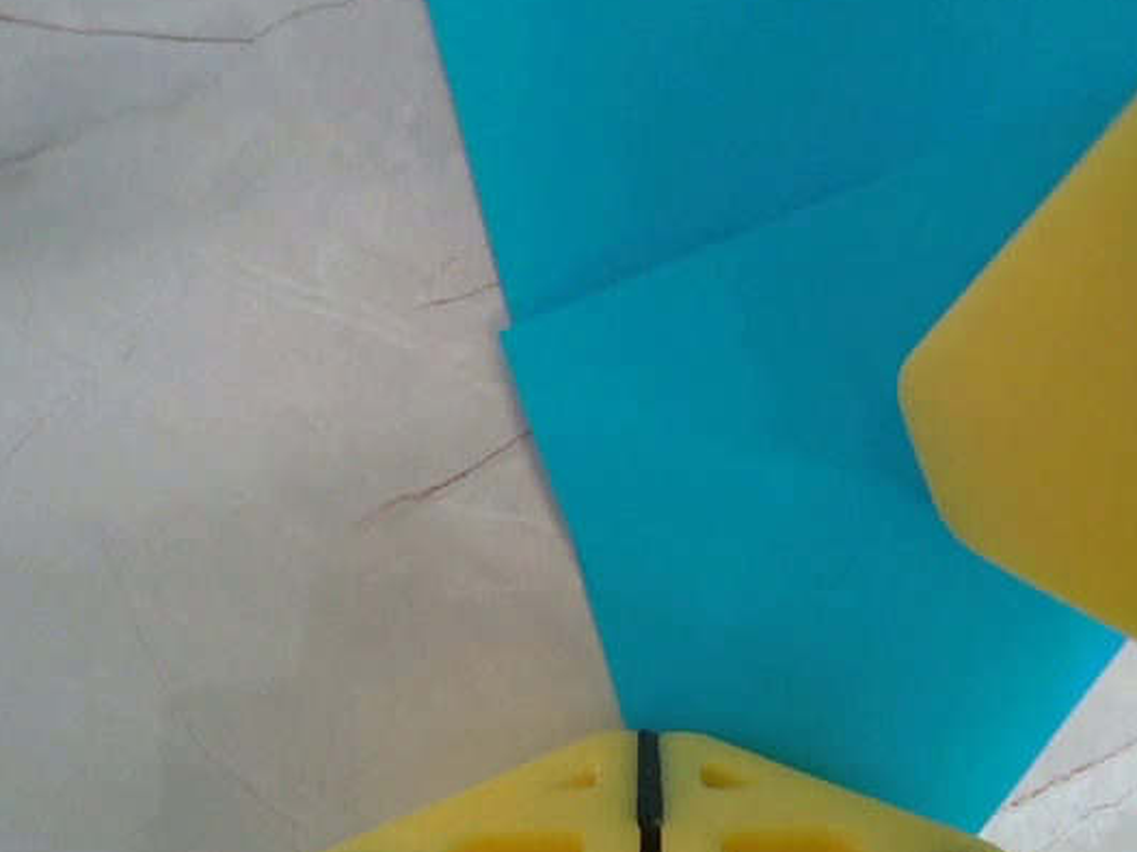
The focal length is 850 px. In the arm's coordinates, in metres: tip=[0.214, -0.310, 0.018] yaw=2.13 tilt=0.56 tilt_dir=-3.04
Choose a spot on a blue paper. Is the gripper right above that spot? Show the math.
Blue paper: at (792, 608)
Where the gripper would land: (643, 769)
Offset right in the picture ≈ 0.018 m
Offset up in the picture ≈ 0.017 m
Picture right, in the arm's axes = (cos(yaw), sin(yaw)) = (cos(2.13), sin(2.13)) = (-0.531, 0.848)
Picture up, in the arm's axes = (-sin(yaw), cos(yaw)) = (-0.848, -0.531)
Move = offset right × picture right + offset up × picture up = 0.018 × (-0.531, 0.848) + 0.017 × (-0.848, -0.531) = (-0.024, 0.006) m
Target = tip + move = (0.214, -0.310) + (-0.024, 0.006) = (0.190, -0.304) m
Distance to move = √((-0.024)² + 0.006²) = 0.025 m
Lined up (within 0.02 m)? 0.025 ≥ 0.02, so no
